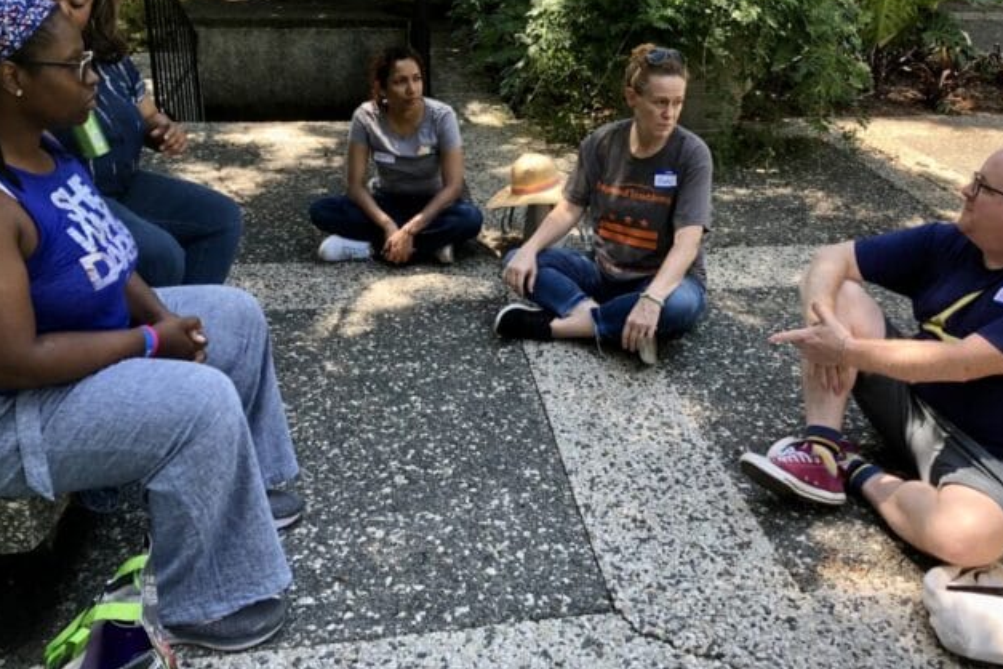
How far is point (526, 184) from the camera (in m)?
4.426
